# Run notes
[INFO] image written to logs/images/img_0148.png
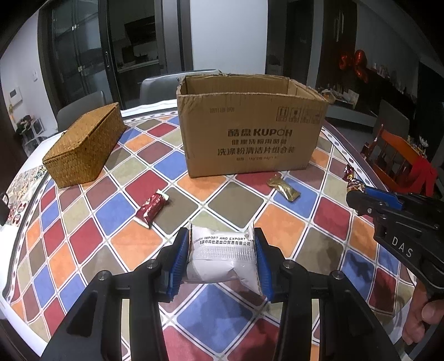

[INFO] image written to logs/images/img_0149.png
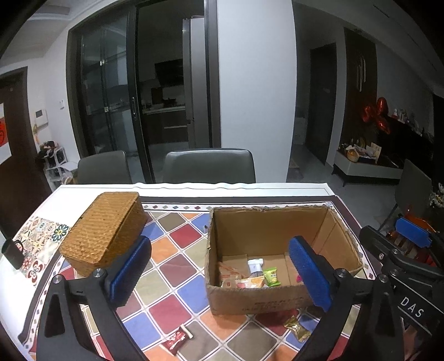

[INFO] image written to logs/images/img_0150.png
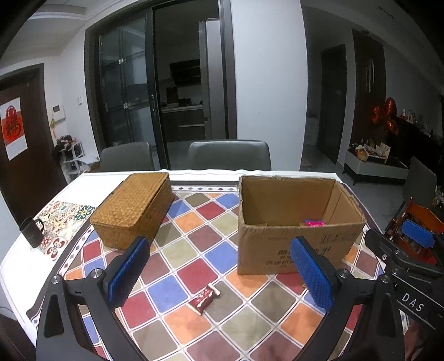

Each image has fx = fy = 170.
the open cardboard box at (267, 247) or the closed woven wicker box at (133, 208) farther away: the closed woven wicker box
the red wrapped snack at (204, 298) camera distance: 26.5 centimetres
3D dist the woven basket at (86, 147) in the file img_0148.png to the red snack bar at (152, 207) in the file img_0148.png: 21.4 centimetres
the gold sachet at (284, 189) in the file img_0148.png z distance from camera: 27.2 centimetres
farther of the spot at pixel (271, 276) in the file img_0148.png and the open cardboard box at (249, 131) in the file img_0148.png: the open cardboard box at (249, 131) in the file img_0148.png
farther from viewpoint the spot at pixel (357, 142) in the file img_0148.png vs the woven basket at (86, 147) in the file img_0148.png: the spot at pixel (357, 142) in the file img_0148.png
